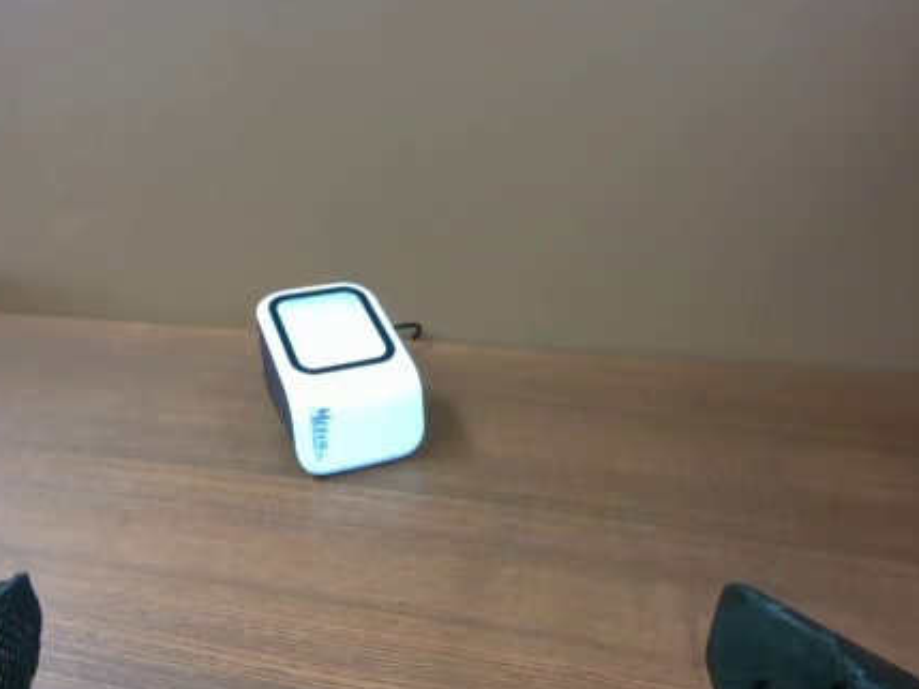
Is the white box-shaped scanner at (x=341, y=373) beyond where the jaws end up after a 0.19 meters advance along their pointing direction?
yes

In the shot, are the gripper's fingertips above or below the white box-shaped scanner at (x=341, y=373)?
below

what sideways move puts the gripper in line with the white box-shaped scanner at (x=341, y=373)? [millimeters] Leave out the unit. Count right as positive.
-23

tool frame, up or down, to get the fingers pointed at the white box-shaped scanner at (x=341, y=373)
down

